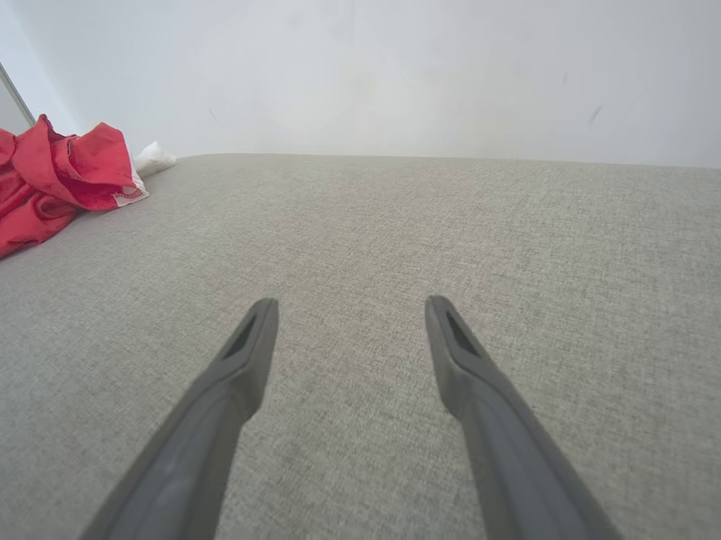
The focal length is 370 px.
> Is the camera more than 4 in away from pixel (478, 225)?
yes
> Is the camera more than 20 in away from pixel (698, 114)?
no
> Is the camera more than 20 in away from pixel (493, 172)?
no
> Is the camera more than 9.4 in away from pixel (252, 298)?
no
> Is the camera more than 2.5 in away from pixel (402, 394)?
yes
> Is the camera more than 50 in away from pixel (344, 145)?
no
